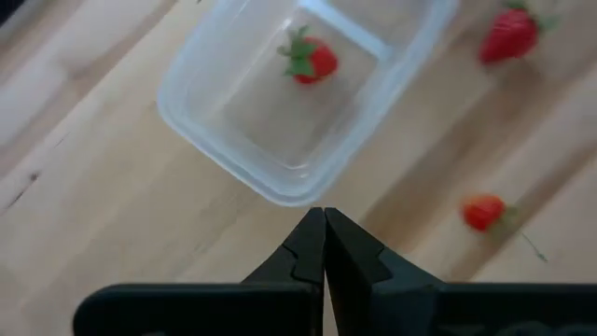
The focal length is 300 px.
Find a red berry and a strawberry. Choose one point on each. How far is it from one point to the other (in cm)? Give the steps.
Red berry: pixel (483, 206), depth ≈ 20.6 cm
Strawberry: pixel (310, 54), depth ≈ 20.0 cm
Difference in the image plane ≈ 15.7 cm
Depth difference = 20.6 - 20.0 = 0.6 cm
Total distance = √(difference in the image plane² + depth difference²) = √(15.7² + 0.6²) = 15.7 cm
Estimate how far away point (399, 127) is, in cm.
22.8
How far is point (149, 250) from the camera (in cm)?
23.3
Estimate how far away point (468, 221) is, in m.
0.217
